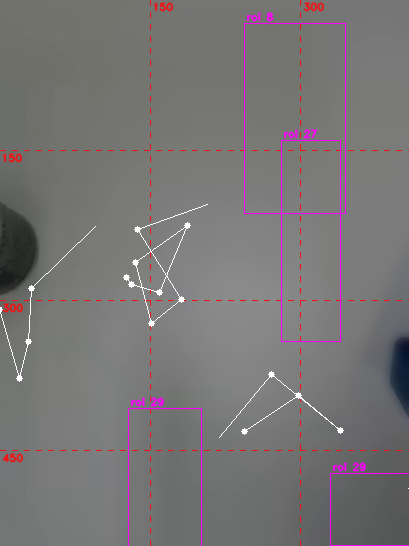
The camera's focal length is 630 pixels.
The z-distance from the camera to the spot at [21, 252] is 33.9cm.
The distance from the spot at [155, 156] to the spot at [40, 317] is 11.3cm.
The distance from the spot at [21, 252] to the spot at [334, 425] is 18.5cm.
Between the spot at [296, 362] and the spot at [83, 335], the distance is 11.6cm.
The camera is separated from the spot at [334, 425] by 32.5cm.
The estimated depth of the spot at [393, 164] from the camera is 33.9cm.
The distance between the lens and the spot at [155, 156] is 35.9cm.
